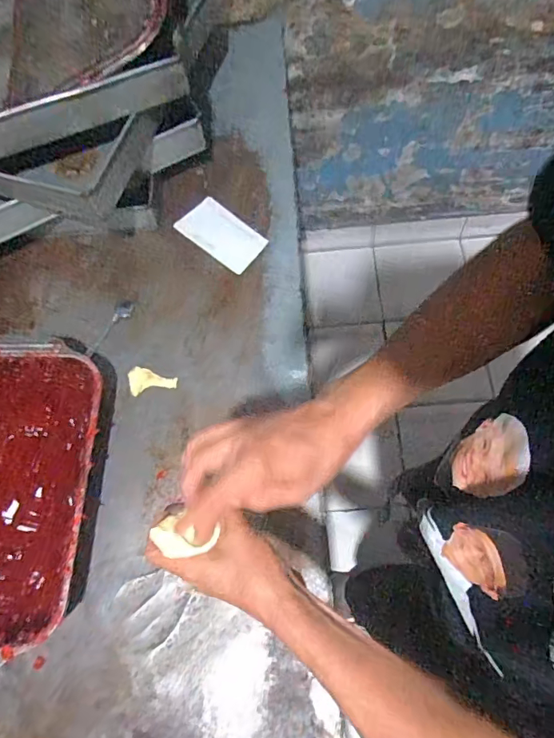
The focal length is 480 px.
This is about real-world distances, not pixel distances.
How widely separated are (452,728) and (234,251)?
2.350ft

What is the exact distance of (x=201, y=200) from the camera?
2.882ft

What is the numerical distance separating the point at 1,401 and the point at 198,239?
1.318 feet

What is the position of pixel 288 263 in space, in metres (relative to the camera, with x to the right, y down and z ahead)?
(0.021, -0.174, 0.831)

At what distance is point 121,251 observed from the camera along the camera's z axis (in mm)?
863

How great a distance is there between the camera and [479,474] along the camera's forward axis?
326mm

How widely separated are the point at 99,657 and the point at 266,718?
0.226 meters

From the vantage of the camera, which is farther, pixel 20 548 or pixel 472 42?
pixel 472 42

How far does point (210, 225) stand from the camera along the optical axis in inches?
33.38

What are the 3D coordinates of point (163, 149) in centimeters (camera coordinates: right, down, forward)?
(-17.9, -34.3, 80.9)

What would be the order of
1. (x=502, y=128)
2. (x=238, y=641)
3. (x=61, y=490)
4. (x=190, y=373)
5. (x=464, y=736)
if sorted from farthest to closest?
(x=502, y=128) > (x=190, y=373) > (x=61, y=490) > (x=238, y=641) > (x=464, y=736)

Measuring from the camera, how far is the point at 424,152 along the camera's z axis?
1418mm

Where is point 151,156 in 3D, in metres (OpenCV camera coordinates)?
(-0.198, -0.332, 0.807)

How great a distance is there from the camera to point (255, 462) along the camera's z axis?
353 millimetres

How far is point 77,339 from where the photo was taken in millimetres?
776

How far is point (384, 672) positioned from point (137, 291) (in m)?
0.676

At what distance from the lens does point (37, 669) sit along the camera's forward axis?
1.908 ft

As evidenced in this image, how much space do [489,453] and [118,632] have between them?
0.533m

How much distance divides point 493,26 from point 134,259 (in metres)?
0.923

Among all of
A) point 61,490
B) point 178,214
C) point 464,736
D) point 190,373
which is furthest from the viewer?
point 178,214

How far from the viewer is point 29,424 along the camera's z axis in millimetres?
655

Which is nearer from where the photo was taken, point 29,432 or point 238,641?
point 238,641

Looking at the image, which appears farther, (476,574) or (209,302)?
(209,302)
